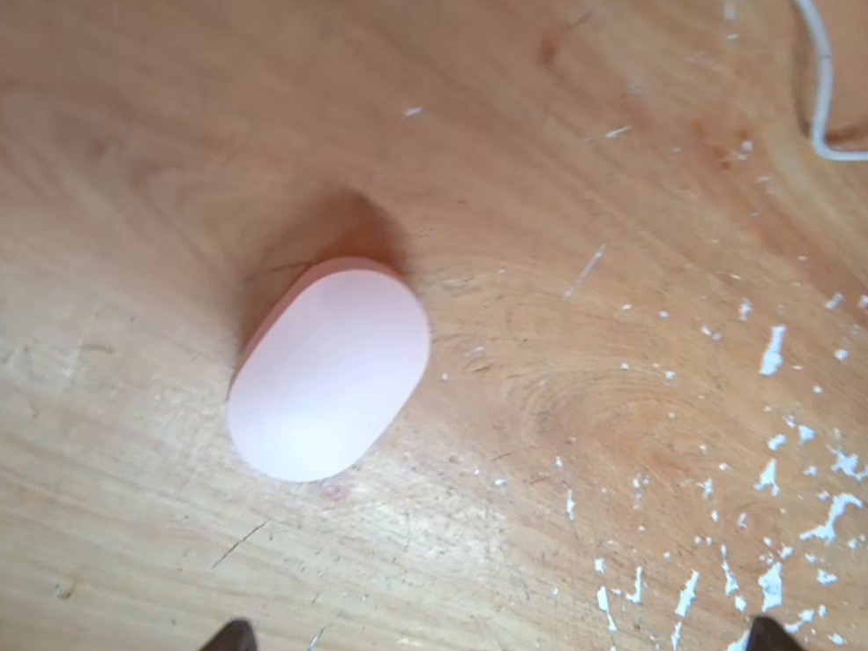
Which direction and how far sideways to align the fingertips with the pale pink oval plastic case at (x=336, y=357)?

left: 0.041m

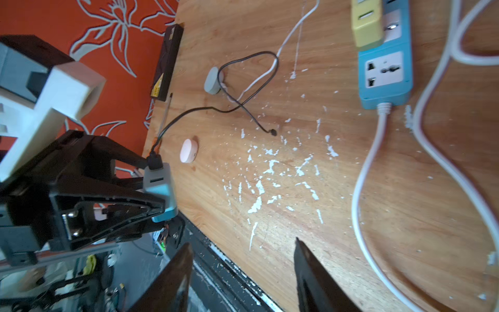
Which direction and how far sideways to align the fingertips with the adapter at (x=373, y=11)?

right: 0.131m

